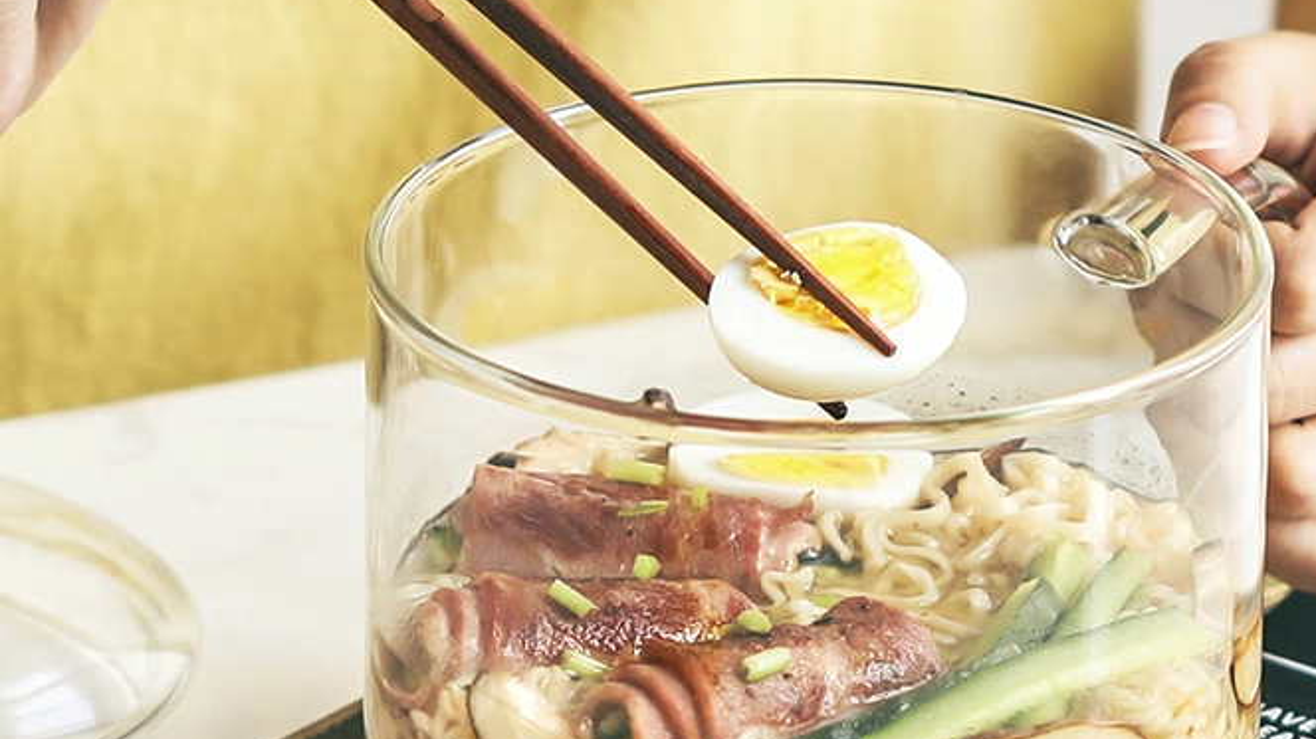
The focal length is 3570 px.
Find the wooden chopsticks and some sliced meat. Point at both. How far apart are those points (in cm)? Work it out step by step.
Wooden chopsticks: at (534, 42), depth ≈ 71.3 cm
Sliced meat: at (621, 527), depth ≈ 67.5 cm
Offset in the image plane ≈ 9.8 cm
Depth offset = 71.3 - 67.5 = 3.8 cm
Total distance = √(offset in the image plane² + depth offset²) = √(9.8² + 3.8²) = 10.5 cm
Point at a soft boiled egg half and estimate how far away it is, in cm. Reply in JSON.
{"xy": [801, 466], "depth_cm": 66.2}
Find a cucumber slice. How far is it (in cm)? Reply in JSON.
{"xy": [1033, 686], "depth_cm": 66.6}
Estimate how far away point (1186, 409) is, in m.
0.689
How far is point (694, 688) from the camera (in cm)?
65.4
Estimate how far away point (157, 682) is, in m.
0.814
